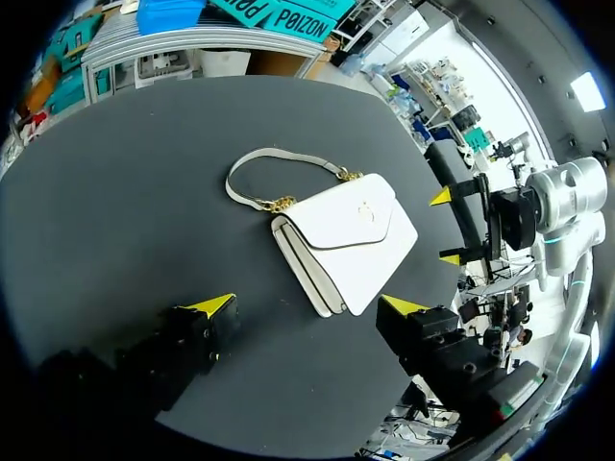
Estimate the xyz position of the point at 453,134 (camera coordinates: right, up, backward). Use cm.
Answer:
(308.0, 198.5, -312.9)

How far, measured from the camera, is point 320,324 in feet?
0.77

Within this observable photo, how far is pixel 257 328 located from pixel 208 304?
5.00 inches

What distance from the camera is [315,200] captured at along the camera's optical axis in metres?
0.23

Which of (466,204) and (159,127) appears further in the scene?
(466,204)

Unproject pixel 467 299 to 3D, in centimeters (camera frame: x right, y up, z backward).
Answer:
(167.5, -73.3, -153.9)

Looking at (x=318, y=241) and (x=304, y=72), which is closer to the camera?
(x=318, y=241)

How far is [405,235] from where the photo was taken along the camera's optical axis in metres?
0.29

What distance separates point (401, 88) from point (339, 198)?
4.43 m

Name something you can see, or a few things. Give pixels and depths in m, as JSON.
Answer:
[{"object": "handbag", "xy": [346, 241], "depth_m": 0.227}]

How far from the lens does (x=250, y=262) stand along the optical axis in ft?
0.72

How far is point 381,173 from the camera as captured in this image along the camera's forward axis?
16.60 inches

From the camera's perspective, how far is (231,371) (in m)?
0.16

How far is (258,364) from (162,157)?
27.0 centimetres

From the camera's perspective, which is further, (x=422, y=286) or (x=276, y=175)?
(x=422, y=286)

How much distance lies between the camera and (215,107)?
0.853 feet

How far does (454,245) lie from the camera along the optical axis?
543 mm

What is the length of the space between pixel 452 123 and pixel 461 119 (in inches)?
10.28
